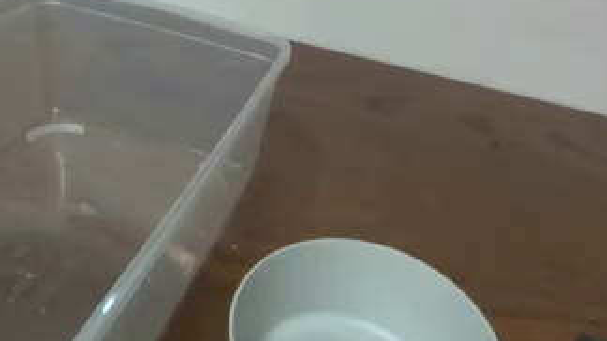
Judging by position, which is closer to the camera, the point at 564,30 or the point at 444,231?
the point at 444,231

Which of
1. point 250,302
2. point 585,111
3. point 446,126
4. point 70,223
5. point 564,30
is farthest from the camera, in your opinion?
point 585,111

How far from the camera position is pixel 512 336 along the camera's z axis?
0.344 metres

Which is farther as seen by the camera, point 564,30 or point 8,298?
point 564,30

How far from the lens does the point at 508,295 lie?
1.216ft

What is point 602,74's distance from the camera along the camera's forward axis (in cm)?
57.3

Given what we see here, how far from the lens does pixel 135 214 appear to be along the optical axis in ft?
1.202

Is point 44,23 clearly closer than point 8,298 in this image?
No

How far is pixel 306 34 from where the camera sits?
604 millimetres

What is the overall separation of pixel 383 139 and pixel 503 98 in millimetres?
166

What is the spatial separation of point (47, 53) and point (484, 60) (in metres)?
0.392

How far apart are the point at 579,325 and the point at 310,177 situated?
0.622ft

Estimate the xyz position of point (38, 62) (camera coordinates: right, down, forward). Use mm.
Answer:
(-179, -73, 397)

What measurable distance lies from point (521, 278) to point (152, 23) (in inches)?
11.17

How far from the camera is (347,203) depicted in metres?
0.415

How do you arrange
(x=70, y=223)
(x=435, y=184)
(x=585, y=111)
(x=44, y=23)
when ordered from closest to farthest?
1. (x=70, y=223)
2. (x=44, y=23)
3. (x=435, y=184)
4. (x=585, y=111)

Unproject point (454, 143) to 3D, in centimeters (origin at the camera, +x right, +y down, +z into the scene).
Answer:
(12.2, -2.2, 50.6)

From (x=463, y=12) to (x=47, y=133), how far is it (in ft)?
1.241

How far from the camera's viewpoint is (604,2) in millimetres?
539

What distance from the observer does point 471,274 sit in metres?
0.379

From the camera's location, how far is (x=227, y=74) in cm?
39.3

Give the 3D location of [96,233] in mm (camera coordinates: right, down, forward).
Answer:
(-121, 37, 348)

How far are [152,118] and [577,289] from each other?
11.70 inches
